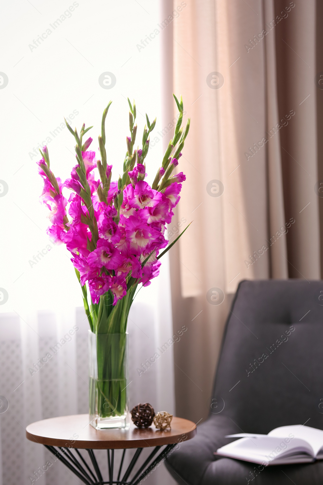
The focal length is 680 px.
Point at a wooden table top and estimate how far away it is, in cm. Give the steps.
Position in the image: (105, 437)
Endpoints: (25, 433), (194, 434)
Size in the image = √((194 - 25)² + (434 - 433)²) = 169 px
Real size ≈ 44.7 cm
Depth = focal length · real size / size in the image = 680 · 44.7 / 169 = 179.9 cm
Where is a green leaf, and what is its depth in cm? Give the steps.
Position in the image: (173, 242)
Endpoints: (157, 259), (192, 220)
Size in the image = √((192 - 157)² + (259 - 220)²) = 52 px
Real size ≈ 14.4 cm
Depth = focal length · real size / size in the image = 680 · 14.4 / 52 = 188.3 cm
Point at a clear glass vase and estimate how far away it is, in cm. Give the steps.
Position in the image: (108, 381)
Endpoints: (108, 333), (110, 427)
Size in the image = √((110 - 108)² + (427 - 333)²) = 94 px
Real size ≈ 25.4 cm
Depth = focal length · real size / size in the image = 680 · 25.4 / 94 = 183.7 cm
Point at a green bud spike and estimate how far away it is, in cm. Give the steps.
Position in the image: (104, 122)
Endpoints: (101, 156), (109, 101)
Size in the image = √((109 - 101)² + (156 - 101)²) = 56 px
Real size ≈ 14.9 cm
Depth = focal length · real size / size in the image = 680 · 14.9 / 56 = 180.9 cm
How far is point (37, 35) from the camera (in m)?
2.360
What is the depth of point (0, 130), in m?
2.286
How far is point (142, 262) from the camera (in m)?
1.823
